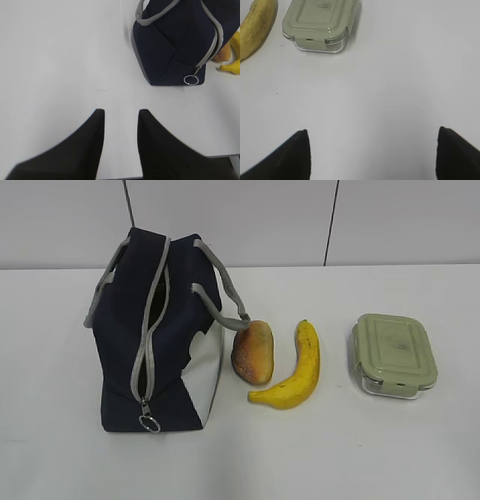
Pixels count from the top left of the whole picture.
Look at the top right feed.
image from the wrist: is it up or down to get on the lunch box at (321, 14)
up
Which way should the end effector shift to line up with the lunch box at (321, 14), left or right?
left
Determine if the end effector, advanced 20 centimeters along its pointing direction, would still be short of the lunch box at (321, 14).
yep
